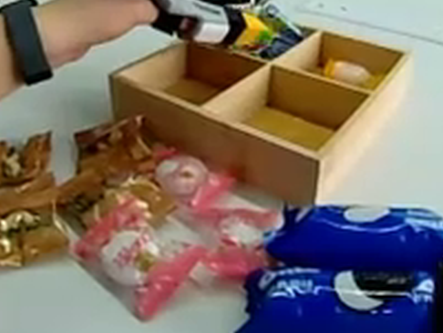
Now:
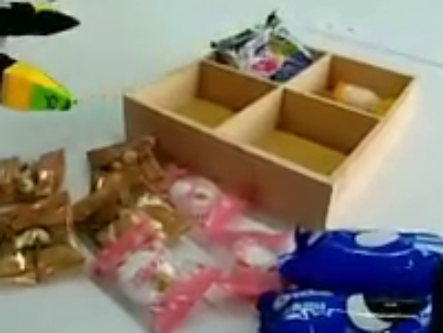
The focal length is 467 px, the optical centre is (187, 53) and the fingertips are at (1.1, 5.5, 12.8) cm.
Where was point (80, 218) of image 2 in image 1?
[65, 199]
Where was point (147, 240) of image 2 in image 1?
[132, 220]
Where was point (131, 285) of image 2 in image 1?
[115, 265]
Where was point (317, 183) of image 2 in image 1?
[305, 158]
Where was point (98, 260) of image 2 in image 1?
[83, 241]
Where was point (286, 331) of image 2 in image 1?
[273, 310]
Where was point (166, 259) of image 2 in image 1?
[151, 238]
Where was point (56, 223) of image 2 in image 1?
[41, 205]
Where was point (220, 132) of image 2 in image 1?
[207, 110]
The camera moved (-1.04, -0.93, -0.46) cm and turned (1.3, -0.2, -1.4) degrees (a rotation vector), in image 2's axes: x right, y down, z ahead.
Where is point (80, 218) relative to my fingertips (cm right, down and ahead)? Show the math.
In image 1: (65, 199)
Lens distortion: large, but it has little effect on this depth
Corrected for the turn = (65, 199) rotated by (-1.3, 0.2, 1.4) degrees = (62, 208)
Disparity in x = 62 - 80 = -18 px
Pixels from centre = 62 - 187 = -125 px
Depth = (focal length × move right - pixels from centre × move ahead) / disparity = (467 × (-1.04) - (-125) × (-0.46)) / (-18) = (-485.68 - 57.5) / (-18) = -543.18 / (-18) = 30.2 cm
Right of the camera ≈ -7.3 cm
Down from the camera ≈ 11.4 cm
From the fingertips = (right, down, depth) - fingertips = (-7.3, 11.4, 30.2) - (1.1, 5.5, 12.8) = (-8.4, 5.9, 17.4) cm
Would closing now pinch that exact spot? no
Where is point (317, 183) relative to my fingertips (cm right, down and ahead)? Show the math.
In image 1: (305, 158)
Lens distortion: too large to triangulate
Estimated depth ≈ 28.9 cm
Right of the camera ≈ 8.5 cm
Down from the camera ≈ 8.5 cm
From the fingertips = (right, down, depth) - fingertips = (8.5, 8.5, 28.9) - (1.1, 5.5, 12.8) = (7.4, 3.0, 16.1) cm
Would closing now pinch that exact spot? no
